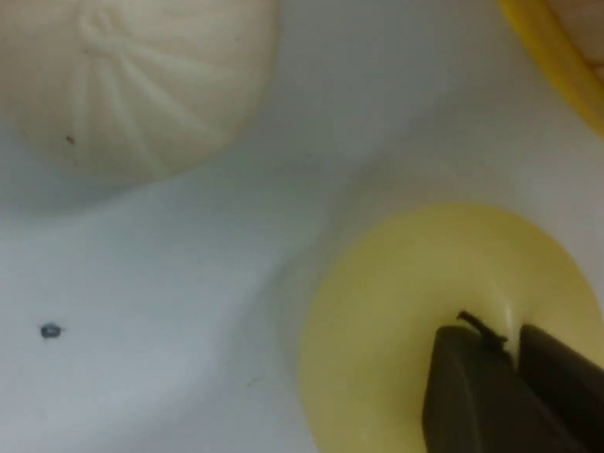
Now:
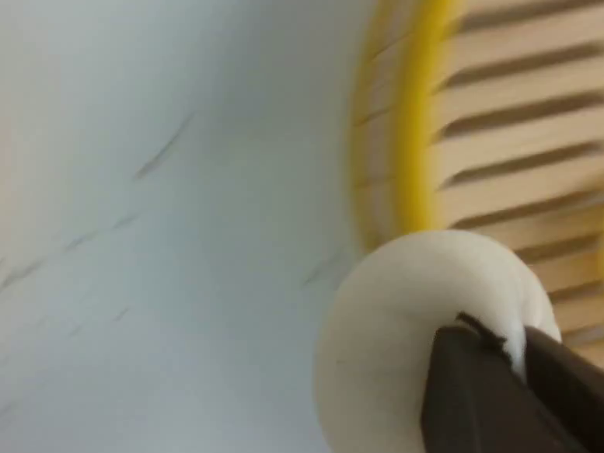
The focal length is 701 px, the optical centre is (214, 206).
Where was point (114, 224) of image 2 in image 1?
out of view
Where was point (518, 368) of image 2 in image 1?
on the gripper
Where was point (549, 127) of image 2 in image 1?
out of view
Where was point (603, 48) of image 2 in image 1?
out of view
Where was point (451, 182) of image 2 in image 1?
out of view
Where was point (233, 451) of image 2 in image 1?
[204, 276]
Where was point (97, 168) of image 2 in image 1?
out of view
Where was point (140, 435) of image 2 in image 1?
[49, 243]
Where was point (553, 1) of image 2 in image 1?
out of view
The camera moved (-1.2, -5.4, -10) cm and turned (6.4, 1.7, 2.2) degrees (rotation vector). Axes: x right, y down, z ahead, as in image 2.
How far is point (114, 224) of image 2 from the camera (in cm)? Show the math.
In image 1: out of view, so can't triangulate
Depth ≈ 23.5 cm
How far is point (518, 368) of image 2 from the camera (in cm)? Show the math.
In image 1: it moves with the camera, so can't triangulate
Depth ≈ 10.2 cm
